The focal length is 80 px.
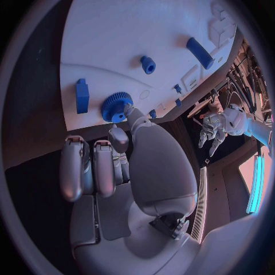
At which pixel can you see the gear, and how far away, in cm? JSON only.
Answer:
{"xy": [116, 105], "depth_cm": 12.1}

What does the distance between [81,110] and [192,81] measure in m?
0.273

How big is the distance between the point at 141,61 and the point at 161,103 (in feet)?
0.579

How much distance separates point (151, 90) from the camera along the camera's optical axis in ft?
0.498

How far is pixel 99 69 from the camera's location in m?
0.070

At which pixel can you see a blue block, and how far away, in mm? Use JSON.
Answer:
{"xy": [82, 95], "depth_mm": 60}

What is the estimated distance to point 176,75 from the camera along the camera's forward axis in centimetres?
13.4

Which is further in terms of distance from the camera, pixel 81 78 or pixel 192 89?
pixel 192 89

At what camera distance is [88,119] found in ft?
0.446

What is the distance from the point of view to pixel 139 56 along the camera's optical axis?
0.069 metres

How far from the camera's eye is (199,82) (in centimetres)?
19.1

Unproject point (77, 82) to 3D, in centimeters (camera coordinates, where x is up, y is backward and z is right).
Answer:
(5.2, -6.6, -6.7)

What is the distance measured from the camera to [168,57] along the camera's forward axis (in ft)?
0.276

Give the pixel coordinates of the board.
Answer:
(126, 40)

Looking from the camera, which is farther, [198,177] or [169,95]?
[198,177]

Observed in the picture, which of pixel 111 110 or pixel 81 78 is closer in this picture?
pixel 81 78

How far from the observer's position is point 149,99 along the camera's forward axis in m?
0.180

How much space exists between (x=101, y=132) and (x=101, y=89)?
142 mm

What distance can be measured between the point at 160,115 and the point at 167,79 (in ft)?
0.725

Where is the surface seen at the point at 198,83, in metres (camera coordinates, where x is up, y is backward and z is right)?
(0.155, -0.199, 0.226)
